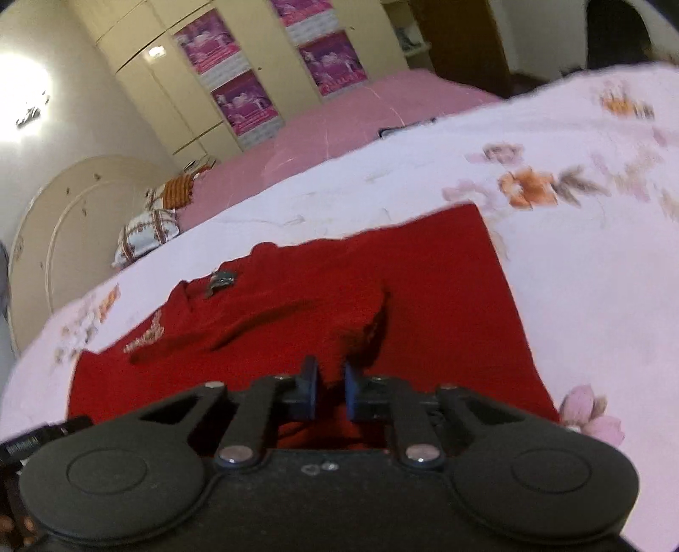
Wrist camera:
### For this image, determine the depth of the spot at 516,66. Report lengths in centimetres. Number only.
219.9

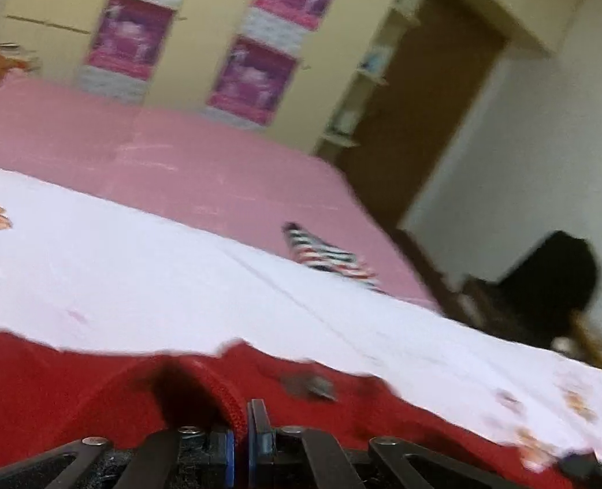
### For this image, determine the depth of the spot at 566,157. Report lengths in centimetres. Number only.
241.8

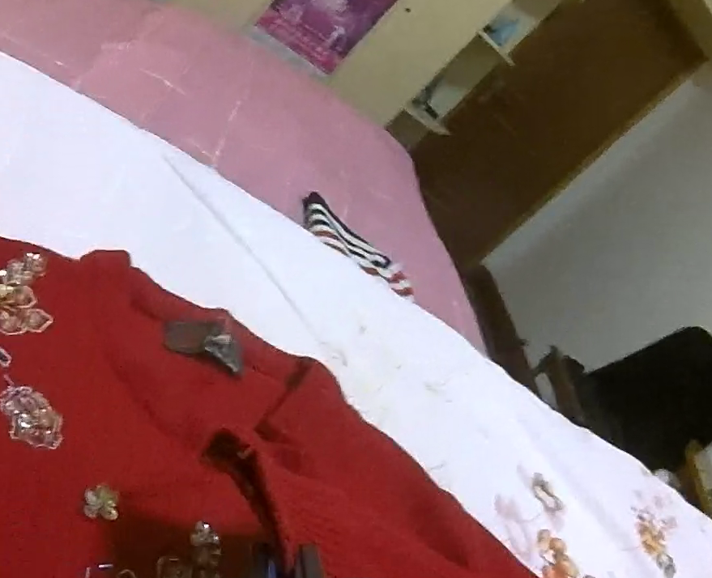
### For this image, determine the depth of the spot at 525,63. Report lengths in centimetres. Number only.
292.0

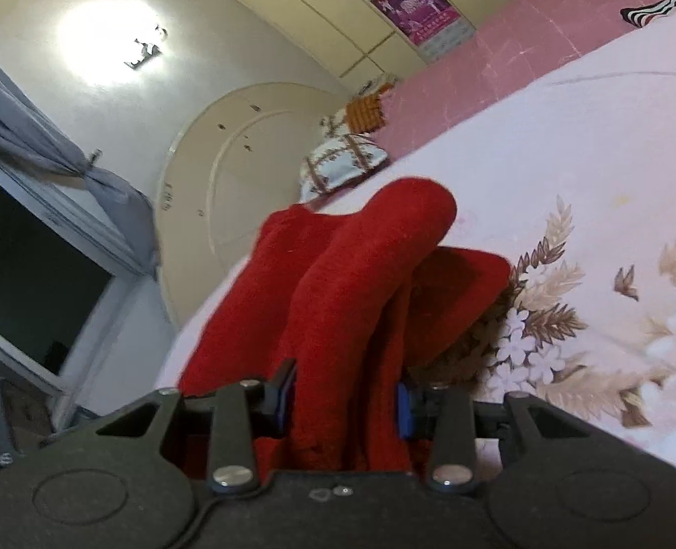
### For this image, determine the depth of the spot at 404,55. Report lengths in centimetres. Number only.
215.4

